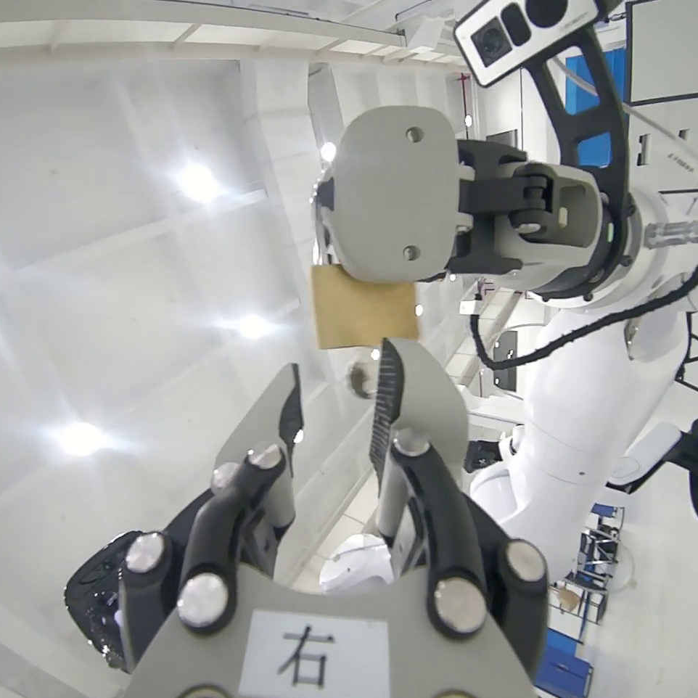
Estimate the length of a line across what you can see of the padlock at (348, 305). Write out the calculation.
Physical span ≈ 4.0 cm
Edge pixels: (312, 307), (416, 302)
Span in the image = √((416 − 312)² + (307 − 302)²) = 104 px
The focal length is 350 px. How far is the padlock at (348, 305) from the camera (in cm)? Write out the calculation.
Depth = focal length × physical span ÷ span in the image = 350 × 4.0 ÷ 104 = 13.5 cm
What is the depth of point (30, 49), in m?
1.928
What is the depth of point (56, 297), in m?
2.381
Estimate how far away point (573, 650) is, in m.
3.833
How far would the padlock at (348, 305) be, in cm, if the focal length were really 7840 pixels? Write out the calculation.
Depth = focal length × physical span ÷ span in the image = 7840 × 4.0 ÷ 104 = 301.5 cm
